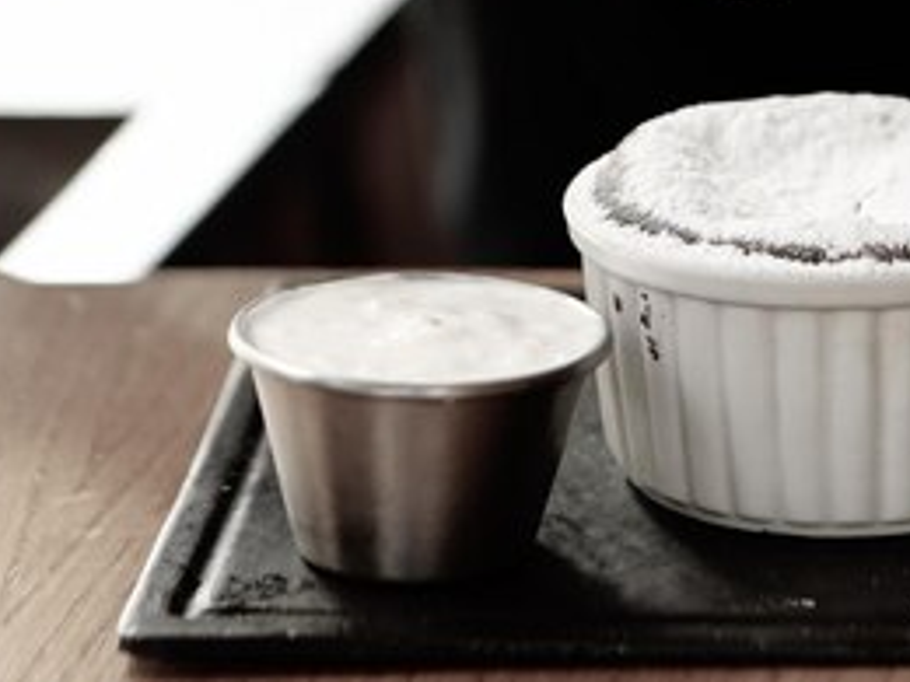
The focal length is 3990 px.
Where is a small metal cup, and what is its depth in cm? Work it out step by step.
Pixel: (418, 424)
Opposite edges: (271, 445), (575, 403)
Size in pixels = √((575 - 271)² + (445 - 403)²) = 307 px
Physical size ≈ 5.0 cm
Distance from the camera = focal length · physical size / size in pixels = 3990 · 5.0 / 307 = 65.0 cm
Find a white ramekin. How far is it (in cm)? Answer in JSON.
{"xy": [841, 375], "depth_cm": 67.4}
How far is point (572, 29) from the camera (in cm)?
96.9
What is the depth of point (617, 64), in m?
0.97
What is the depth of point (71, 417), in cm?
73.0
